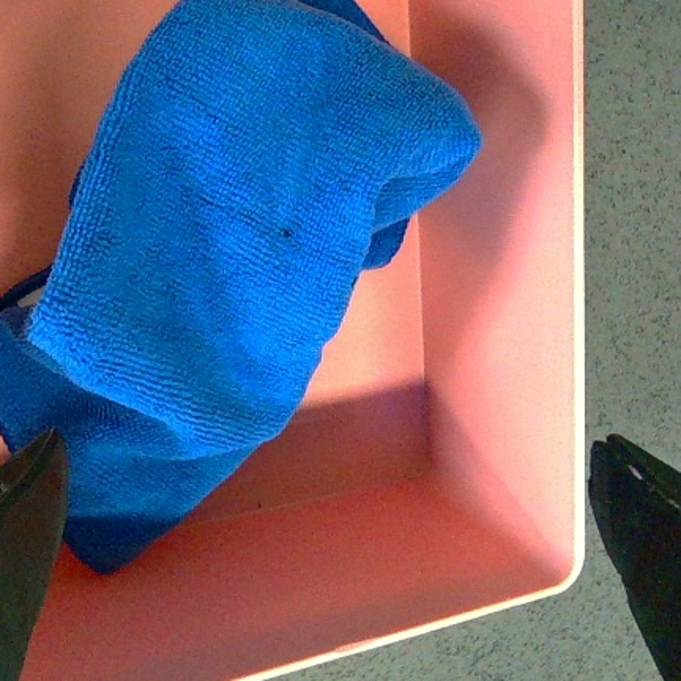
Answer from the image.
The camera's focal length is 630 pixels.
how far forward must the claw go to be level with the salmon-pink bin at (503, 270)
15.7cm
how far forward must the claw go to be level with the blue towel at (235, 270)
11.0cm
Which side of the fingers is the salmon-pink bin at (503, 270) on, and how far over?
8.9cm to the right
Should the TCP slide left or right to align with the blue towel at (235, 270)?
Left
